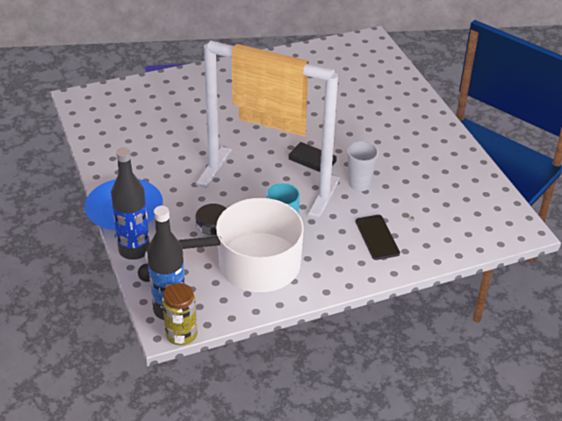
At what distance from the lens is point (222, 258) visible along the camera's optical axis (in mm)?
2289

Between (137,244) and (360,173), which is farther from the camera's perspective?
(360,173)

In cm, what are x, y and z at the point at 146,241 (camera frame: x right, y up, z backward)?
(-31.8, -7.4, -235.3)

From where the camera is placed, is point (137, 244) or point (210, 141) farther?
point (210, 141)

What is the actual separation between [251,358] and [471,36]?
1.284 metres

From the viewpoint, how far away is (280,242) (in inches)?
95.00

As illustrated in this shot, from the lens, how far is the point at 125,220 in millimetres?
2280

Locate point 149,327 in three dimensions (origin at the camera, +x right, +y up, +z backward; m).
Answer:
(-0.291, -0.260, -2.214)

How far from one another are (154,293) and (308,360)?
1.209 meters

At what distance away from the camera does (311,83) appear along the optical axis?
9.521 ft

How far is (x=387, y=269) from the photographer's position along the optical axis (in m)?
2.358

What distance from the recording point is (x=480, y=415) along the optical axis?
123.82 inches

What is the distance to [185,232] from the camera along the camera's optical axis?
243.7cm

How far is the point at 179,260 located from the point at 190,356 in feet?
4.043

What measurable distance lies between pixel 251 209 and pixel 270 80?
30.9 cm

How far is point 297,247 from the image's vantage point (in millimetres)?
2264

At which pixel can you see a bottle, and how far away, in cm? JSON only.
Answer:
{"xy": [163, 260], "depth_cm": 210.1}

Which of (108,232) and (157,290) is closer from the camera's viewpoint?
(157,290)
